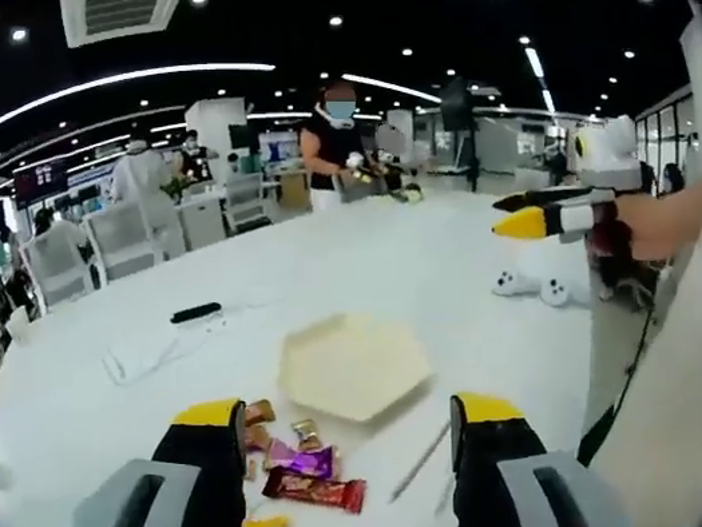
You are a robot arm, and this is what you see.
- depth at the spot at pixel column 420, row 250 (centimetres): 79.6
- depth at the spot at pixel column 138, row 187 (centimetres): 164.6
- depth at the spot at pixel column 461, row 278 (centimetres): 61.8
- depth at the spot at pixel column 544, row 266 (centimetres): 62.9
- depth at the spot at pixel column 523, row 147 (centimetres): 425.4
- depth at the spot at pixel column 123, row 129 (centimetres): 389.2
